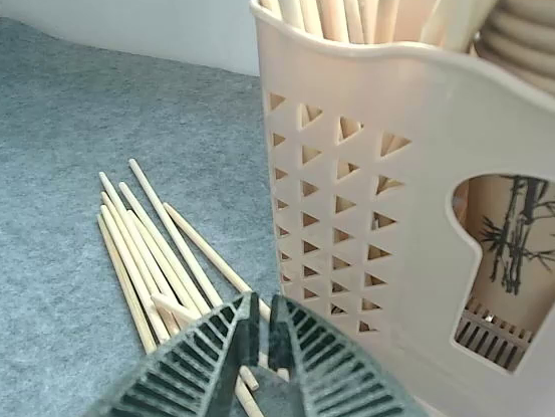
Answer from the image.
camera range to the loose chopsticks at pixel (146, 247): 28 cm
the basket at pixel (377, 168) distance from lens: 14 cm
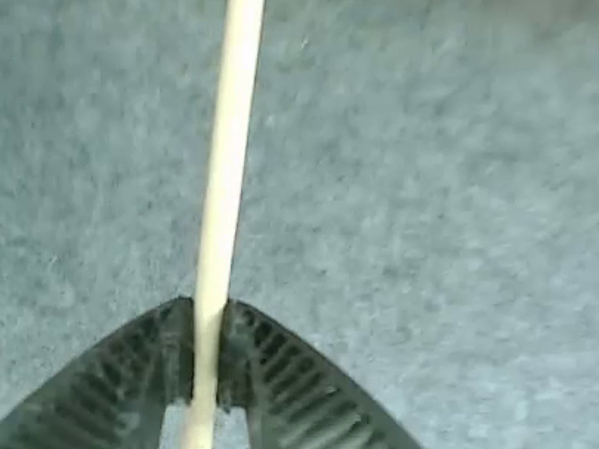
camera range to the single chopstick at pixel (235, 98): 12 cm
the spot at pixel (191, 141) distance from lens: 23 cm
